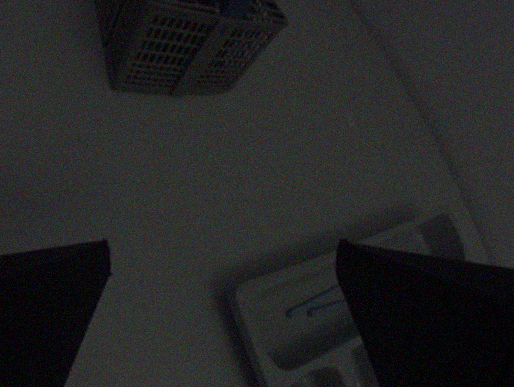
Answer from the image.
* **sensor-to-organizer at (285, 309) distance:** 342mm
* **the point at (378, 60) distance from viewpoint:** 722mm
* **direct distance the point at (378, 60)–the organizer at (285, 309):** 581mm
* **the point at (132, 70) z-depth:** 324mm
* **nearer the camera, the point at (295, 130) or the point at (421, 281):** the point at (421, 281)
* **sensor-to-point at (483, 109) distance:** 622mm
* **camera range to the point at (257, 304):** 327mm
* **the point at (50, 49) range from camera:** 319mm
